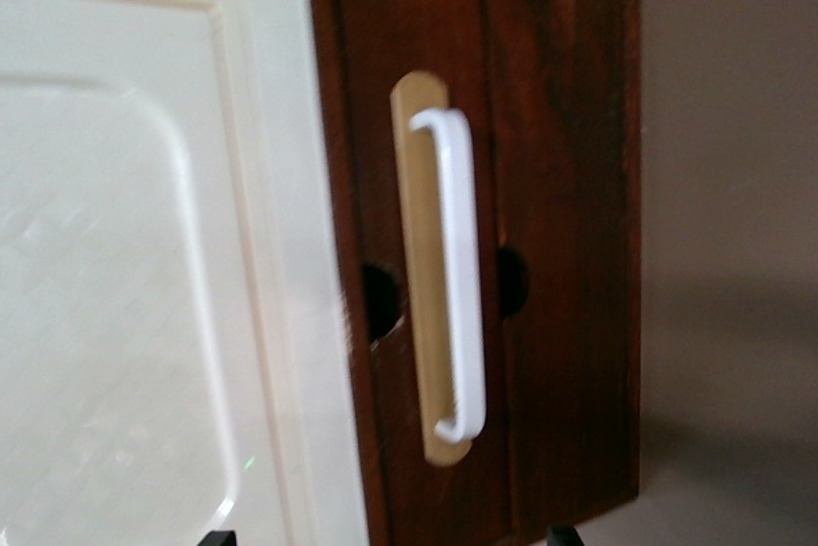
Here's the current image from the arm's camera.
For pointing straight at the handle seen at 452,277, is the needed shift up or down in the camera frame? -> The gripper should go up.
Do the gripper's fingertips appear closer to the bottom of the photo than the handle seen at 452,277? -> Yes.
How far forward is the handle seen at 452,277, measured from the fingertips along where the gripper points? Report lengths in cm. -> Looks like 10 cm.
